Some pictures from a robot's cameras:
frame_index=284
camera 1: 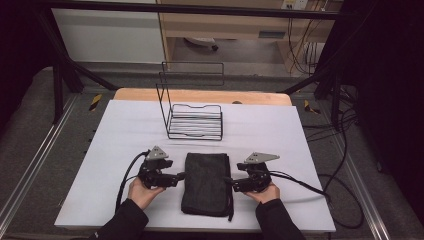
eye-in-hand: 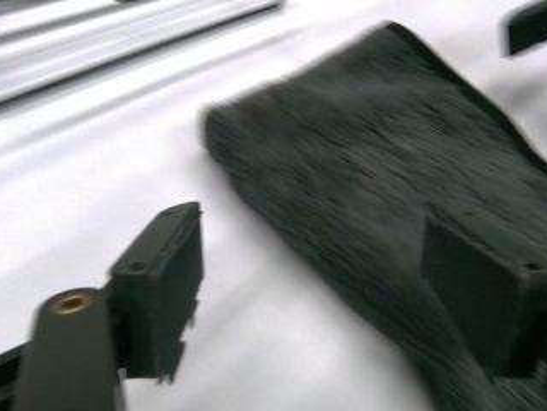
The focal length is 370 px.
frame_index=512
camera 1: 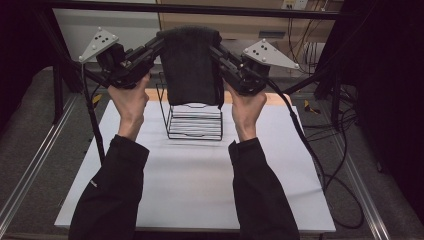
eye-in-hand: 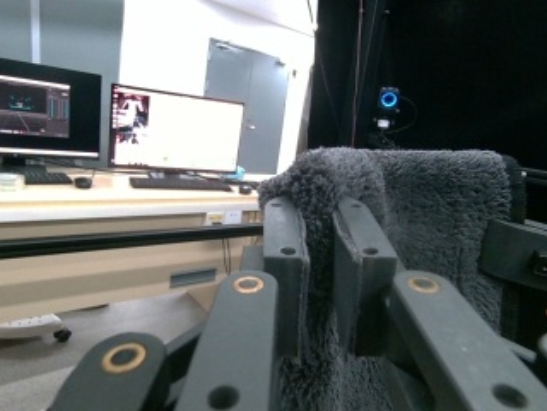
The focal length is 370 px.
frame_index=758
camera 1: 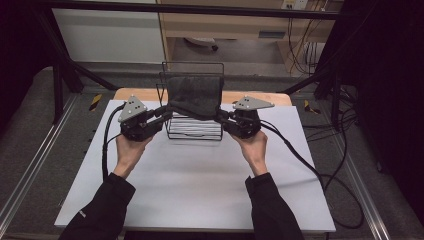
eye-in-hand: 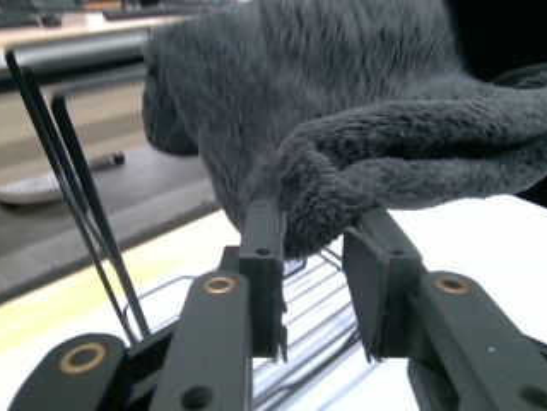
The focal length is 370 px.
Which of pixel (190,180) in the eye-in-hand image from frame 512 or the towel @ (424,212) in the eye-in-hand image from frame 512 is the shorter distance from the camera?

towel @ (424,212) in the eye-in-hand image from frame 512

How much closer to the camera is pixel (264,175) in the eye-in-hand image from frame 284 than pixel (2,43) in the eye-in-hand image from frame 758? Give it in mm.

847

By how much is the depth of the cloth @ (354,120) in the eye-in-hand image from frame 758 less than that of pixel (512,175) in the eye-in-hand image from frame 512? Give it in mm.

43

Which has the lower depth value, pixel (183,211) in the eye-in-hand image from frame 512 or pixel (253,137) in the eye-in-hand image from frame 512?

pixel (183,211) in the eye-in-hand image from frame 512

